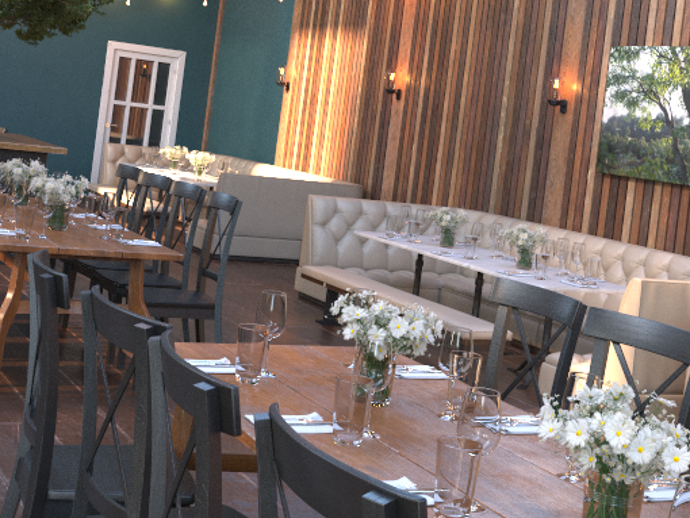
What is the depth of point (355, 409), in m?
2.826
